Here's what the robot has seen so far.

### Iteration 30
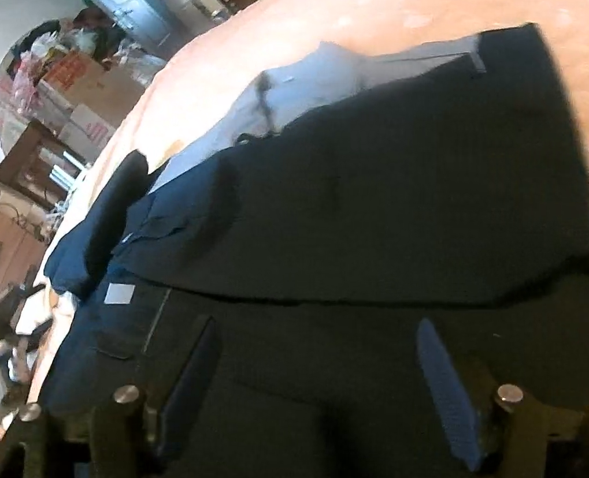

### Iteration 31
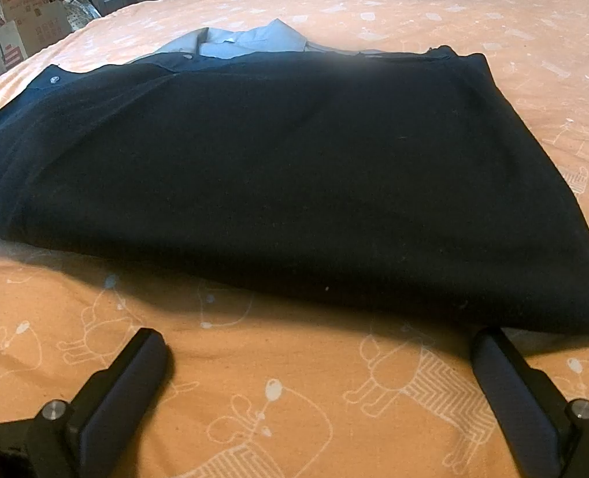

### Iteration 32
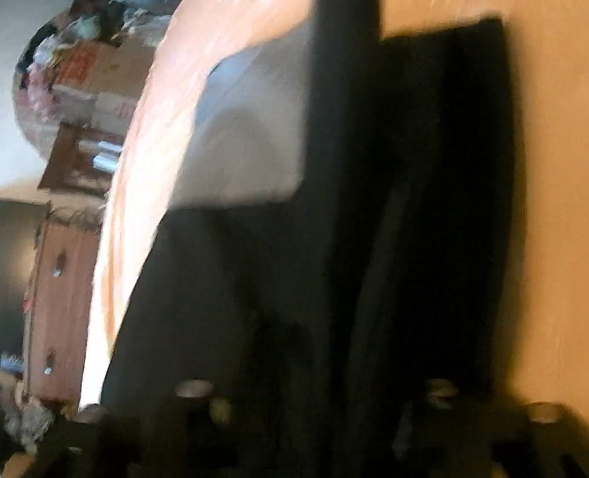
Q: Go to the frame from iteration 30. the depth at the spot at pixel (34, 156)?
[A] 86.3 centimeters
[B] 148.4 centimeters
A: [B] 148.4 centimeters
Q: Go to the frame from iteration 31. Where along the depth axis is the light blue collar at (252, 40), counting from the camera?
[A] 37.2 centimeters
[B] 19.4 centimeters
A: [A] 37.2 centimeters
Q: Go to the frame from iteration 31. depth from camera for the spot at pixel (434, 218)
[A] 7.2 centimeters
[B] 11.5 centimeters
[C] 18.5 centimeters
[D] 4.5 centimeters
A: [B] 11.5 centimeters
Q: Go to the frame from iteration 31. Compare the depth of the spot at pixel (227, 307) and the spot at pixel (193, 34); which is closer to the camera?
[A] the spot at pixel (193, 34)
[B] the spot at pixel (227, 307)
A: [B] the spot at pixel (227, 307)
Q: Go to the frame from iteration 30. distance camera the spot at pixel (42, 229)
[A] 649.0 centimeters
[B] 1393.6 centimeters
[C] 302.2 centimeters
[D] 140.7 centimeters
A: [D] 140.7 centimeters
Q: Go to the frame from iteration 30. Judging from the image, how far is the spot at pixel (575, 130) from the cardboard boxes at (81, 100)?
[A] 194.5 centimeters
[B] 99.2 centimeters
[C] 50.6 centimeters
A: [A] 194.5 centimeters
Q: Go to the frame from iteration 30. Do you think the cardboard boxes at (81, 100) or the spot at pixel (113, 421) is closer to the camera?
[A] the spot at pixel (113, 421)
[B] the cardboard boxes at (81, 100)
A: [A] the spot at pixel (113, 421)
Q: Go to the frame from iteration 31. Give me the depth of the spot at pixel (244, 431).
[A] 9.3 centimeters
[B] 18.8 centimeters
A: [A] 9.3 centimeters
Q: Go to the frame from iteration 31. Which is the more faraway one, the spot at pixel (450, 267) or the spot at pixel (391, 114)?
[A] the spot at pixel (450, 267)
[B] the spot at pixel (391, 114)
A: [B] the spot at pixel (391, 114)
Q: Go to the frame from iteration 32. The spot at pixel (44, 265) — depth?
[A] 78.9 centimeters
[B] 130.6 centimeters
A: [B] 130.6 centimeters
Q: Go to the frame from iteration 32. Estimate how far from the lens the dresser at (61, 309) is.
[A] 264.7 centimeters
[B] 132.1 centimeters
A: [B] 132.1 centimeters
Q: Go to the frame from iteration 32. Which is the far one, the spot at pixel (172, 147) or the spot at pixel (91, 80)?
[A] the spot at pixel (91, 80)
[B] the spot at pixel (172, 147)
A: [A] the spot at pixel (91, 80)
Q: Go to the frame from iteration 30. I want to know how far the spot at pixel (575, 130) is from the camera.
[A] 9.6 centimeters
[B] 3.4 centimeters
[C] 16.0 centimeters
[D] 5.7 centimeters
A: [C] 16.0 centimeters
